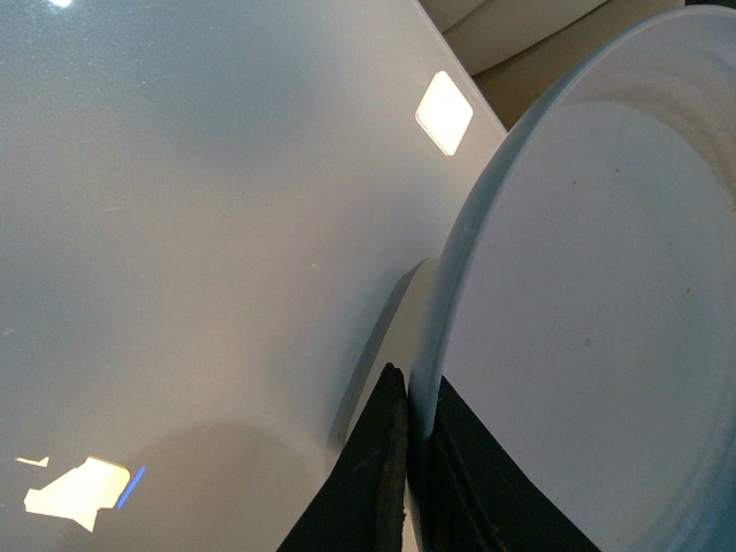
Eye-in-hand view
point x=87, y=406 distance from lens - 31.7 cm
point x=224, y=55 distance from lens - 39.0 cm
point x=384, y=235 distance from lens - 49.4 cm
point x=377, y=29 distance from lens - 49.5 cm
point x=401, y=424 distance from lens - 7.8 cm
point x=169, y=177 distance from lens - 35.9 cm
